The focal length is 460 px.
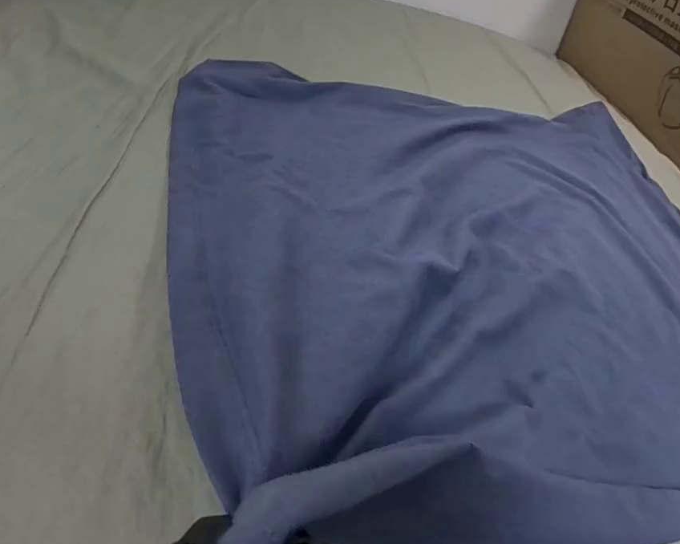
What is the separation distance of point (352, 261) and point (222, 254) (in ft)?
0.254

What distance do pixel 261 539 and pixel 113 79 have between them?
1.502 feet

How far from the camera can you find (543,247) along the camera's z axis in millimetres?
348

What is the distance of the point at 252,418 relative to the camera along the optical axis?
186 millimetres

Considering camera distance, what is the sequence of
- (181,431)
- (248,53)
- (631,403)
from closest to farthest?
(181,431), (631,403), (248,53)

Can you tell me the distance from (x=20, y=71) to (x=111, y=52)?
10.9 centimetres

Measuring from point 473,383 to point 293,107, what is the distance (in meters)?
0.302

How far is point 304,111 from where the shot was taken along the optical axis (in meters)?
0.416

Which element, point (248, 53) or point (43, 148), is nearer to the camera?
point (43, 148)

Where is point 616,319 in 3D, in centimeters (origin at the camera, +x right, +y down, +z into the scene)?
(21.6, 2.9, 31.8)

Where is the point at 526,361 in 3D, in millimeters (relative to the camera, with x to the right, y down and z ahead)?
(113, 50, 258)

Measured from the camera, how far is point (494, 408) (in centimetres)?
22.5

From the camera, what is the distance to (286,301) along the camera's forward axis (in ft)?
0.791

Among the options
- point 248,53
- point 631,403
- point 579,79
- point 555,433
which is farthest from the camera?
point 579,79

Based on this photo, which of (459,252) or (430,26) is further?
(430,26)

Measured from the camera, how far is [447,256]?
0.996 feet

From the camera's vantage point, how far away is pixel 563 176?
47.4 cm

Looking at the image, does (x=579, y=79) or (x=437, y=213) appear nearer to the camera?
(x=437, y=213)

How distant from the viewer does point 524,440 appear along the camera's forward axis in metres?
0.215

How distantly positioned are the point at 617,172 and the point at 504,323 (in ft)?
1.353

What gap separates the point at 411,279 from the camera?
271 mm

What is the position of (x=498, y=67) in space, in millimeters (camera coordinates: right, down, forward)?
(291, -362, 748)

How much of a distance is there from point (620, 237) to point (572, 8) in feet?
3.281
